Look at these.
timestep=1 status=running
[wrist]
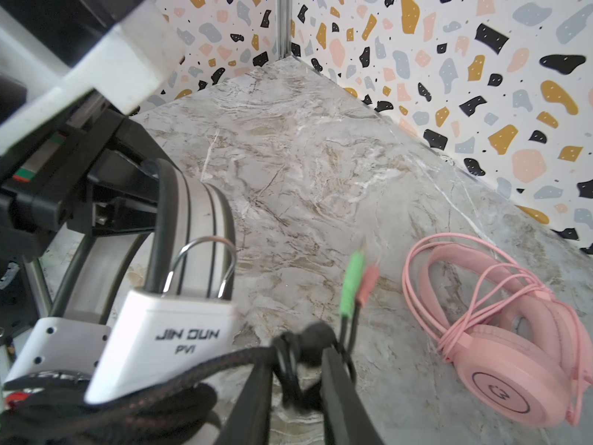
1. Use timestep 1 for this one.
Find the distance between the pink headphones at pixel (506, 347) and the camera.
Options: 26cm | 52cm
26cm
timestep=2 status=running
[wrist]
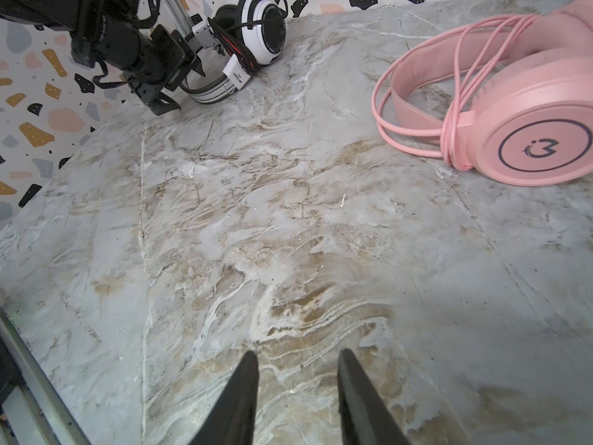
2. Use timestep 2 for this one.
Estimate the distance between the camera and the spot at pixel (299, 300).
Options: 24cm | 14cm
24cm
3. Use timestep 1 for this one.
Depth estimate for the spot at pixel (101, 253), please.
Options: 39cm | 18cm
18cm
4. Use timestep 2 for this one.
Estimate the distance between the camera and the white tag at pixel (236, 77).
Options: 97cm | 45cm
45cm
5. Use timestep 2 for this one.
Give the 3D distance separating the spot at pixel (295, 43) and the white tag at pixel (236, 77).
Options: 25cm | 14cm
14cm
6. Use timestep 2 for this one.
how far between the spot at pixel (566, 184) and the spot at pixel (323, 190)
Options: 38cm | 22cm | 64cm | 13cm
22cm
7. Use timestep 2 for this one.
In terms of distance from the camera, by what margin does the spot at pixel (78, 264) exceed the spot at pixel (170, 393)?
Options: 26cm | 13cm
13cm
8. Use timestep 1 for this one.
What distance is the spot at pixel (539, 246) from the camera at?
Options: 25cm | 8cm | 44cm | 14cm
44cm
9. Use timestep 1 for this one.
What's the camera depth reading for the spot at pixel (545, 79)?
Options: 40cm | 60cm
40cm
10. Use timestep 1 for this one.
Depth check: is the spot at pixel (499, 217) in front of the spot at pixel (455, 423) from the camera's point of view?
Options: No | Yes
No
